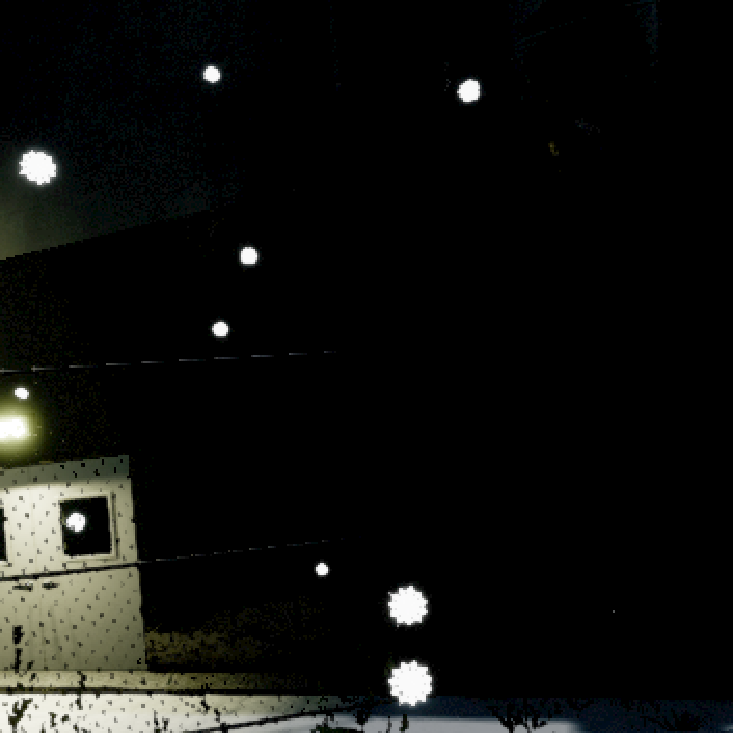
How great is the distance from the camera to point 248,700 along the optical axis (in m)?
5.93

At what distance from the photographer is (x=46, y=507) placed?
25.5 feet

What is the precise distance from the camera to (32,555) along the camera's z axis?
7735 millimetres

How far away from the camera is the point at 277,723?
5.02 m

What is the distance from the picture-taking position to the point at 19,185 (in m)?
8.33

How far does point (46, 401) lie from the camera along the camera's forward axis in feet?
25.7

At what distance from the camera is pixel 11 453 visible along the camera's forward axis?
7.90 meters

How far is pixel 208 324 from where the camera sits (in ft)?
24.0
